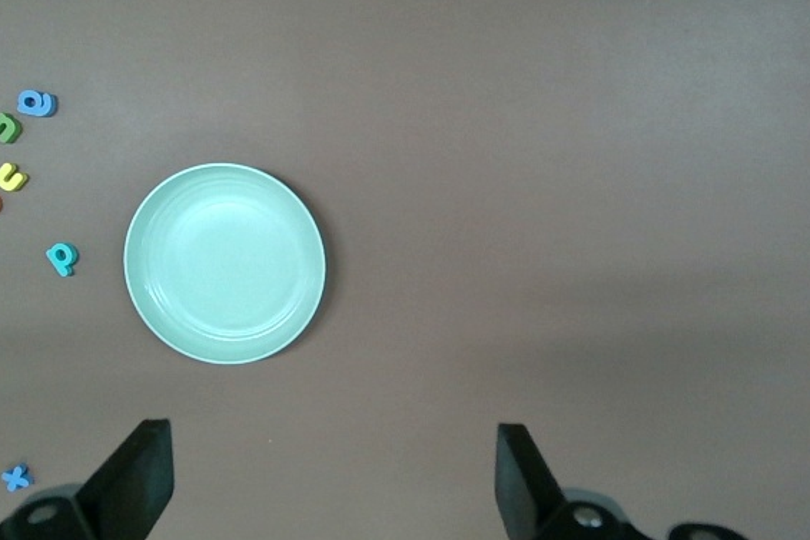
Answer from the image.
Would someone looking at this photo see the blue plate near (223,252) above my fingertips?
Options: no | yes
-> yes
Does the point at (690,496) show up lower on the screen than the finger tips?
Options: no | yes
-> yes
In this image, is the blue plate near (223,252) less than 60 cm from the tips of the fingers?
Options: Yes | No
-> Yes
